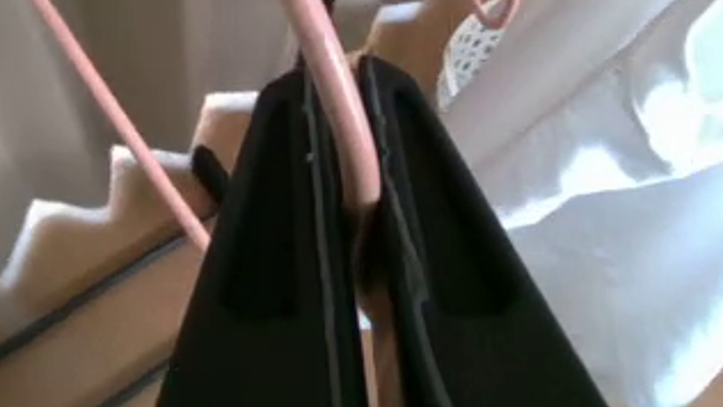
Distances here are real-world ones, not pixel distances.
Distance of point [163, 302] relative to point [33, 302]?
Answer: I'd say 0.21 meters.
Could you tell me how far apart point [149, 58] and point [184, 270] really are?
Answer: Best guess: 0.39 meters.
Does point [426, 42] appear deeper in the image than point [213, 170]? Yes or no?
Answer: yes
